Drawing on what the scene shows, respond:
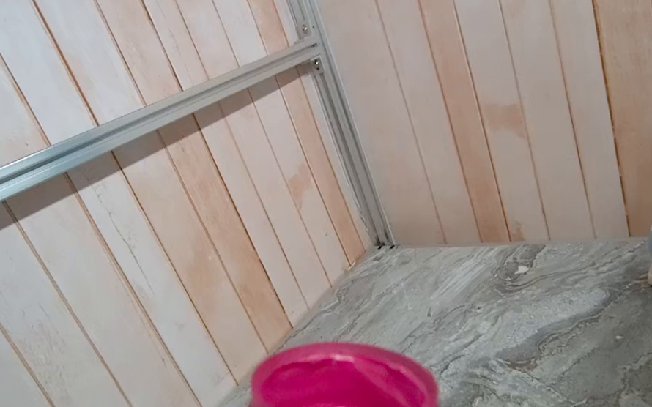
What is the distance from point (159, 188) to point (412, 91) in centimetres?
42.2

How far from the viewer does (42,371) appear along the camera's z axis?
1.810 ft

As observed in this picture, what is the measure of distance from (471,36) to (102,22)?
49.9 centimetres

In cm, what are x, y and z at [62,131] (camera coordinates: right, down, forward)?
(-31.0, -7.8, 59.2)

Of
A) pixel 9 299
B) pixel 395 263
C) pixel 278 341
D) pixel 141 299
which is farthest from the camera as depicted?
pixel 395 263

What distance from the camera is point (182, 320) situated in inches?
26.54

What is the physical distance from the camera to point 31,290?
555 millimetres

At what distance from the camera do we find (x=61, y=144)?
0.55 metres

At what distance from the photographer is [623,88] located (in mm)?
639

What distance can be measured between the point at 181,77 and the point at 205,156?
4.22 inches

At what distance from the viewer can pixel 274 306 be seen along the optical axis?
783 mm

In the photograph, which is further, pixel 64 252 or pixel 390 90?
pixel 390 90

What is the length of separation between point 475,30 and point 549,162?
21.3cm

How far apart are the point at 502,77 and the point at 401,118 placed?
0.18 m

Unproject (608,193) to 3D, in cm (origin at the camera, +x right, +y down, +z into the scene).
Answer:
(40.8, -1.1, 70.3)

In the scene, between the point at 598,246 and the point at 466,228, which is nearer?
the point at 598,246

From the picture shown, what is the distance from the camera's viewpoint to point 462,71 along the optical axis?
2.473 ft

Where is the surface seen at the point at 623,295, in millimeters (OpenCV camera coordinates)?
(340, 100, 551)

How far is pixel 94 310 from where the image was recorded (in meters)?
0.60

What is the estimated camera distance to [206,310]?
700 mm

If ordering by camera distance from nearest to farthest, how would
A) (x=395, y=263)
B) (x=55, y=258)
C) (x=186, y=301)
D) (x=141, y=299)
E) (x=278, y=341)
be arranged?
(x=55, y=258), (x=141, y=299), (x=186, y=301), (x=278, y=341), (x=395, y=263)

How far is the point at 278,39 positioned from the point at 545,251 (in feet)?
1.71

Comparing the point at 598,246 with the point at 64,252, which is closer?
the point at 64,252
